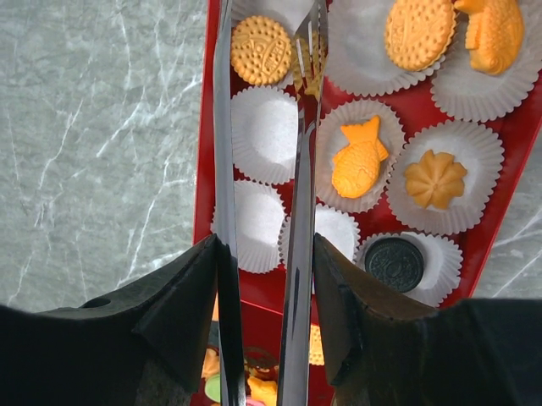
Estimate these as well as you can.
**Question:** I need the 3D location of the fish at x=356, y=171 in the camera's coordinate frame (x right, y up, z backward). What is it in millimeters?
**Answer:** (60, 22, -249)

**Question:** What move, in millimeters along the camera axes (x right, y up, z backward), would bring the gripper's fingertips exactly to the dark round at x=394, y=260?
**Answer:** (98, -28, -113)

